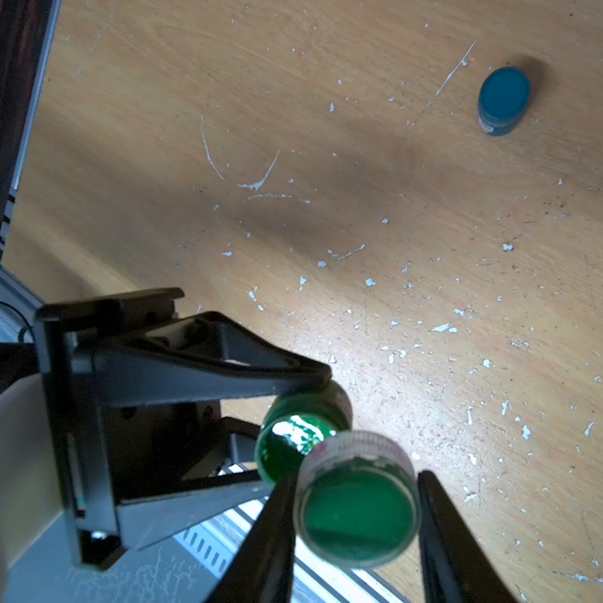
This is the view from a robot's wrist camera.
What would you say the width of the paint jar located at <357, 516> is? Use m.

0.029 meters

